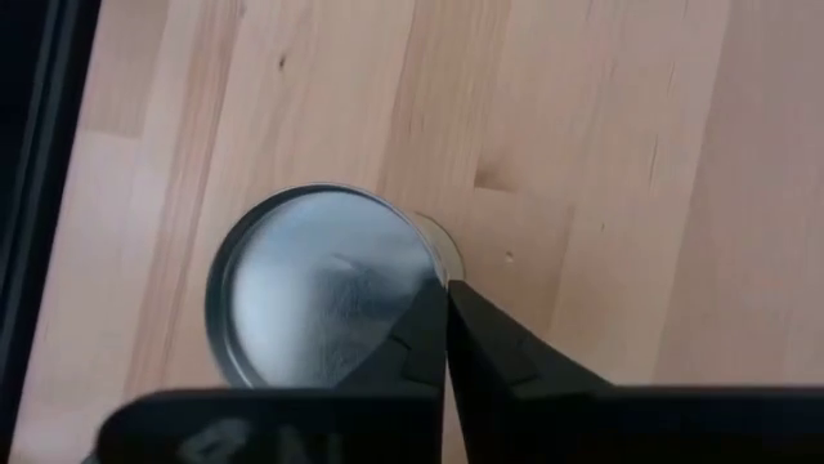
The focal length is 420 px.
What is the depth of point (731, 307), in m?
0.176
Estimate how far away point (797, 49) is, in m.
0.173
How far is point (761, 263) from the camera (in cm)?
17.4
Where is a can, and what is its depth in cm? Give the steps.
Position in the image: (327, 259)
Opposite edges: (217, 362), (396, 208)
Size in pixels = √((396 - 217)² + (362 - 208)²) = 236 px
True size ≈ 6.7 cm
Depth = focal length · true size / size in pixels = 420 · 6.7 / 236 = 11.9 cm
